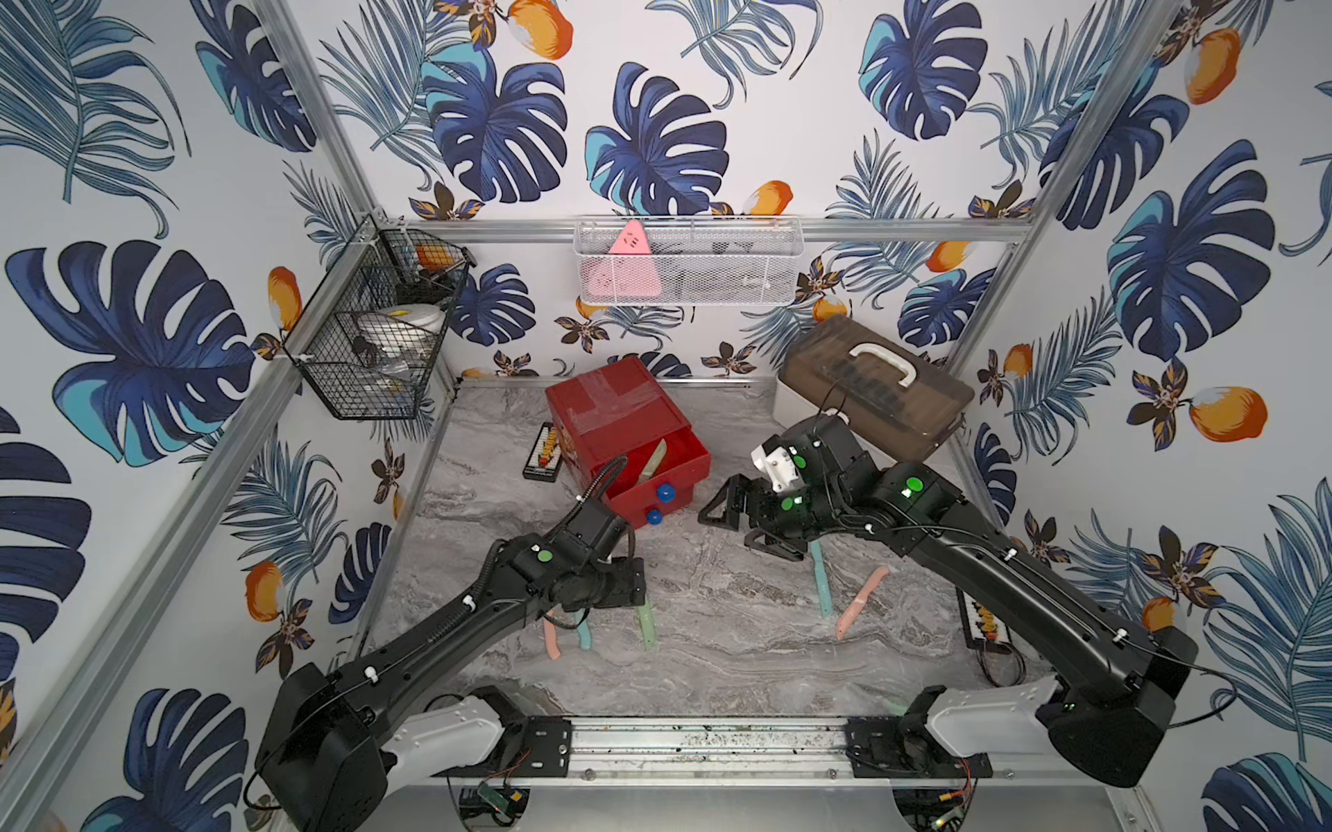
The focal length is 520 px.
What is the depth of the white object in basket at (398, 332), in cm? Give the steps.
True size: about 12.8 cm
Edge pixels: (357, 332), (440, 332)
Apparent size = 440 - 357 = 83 px
Depth = focal length * true size / apparent size = 520 * 12.8 / 83 = 80.2 cm
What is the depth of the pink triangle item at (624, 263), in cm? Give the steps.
True size: about 11.6 cm
Edge pixels: (624, 229), (624, 297)
Apparent size = 297 - 229 = 68 px
Depth = focal length * true size / apparent size = 520 * 11.6 / 68 = 88.7 cm
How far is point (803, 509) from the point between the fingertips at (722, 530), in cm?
14.5
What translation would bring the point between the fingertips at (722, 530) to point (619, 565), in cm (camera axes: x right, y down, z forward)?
-14.1, 5.4, 2.5
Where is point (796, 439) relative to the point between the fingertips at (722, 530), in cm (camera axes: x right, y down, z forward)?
6.1, -12.2, -15.7
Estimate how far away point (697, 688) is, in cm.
81.9
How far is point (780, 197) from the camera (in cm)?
92.6
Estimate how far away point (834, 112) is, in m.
0.82
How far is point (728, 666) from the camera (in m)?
0.84
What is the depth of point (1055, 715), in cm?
46.7
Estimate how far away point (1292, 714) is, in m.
0.55
